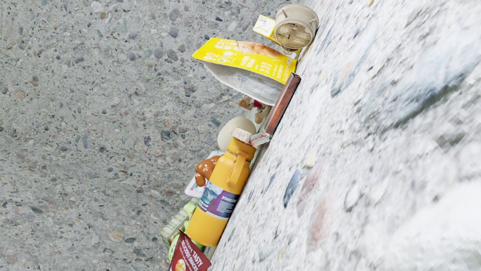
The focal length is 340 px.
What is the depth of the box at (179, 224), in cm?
115.3
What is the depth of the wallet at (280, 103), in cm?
68.1
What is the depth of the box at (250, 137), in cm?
74.4
